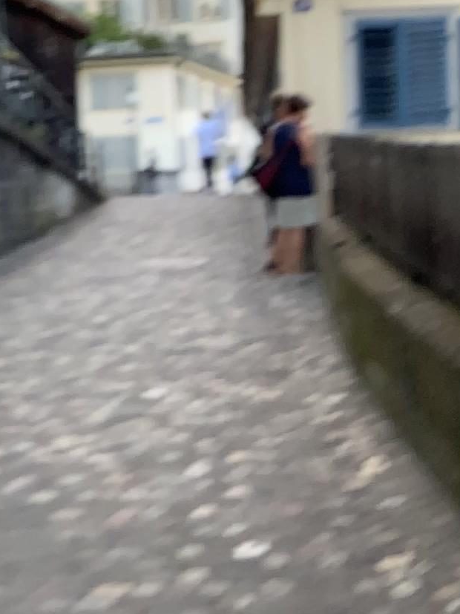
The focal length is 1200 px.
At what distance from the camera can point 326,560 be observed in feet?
12.4

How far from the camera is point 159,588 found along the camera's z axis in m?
3.61

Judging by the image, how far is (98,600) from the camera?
353cm

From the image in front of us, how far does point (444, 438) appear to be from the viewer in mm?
4465
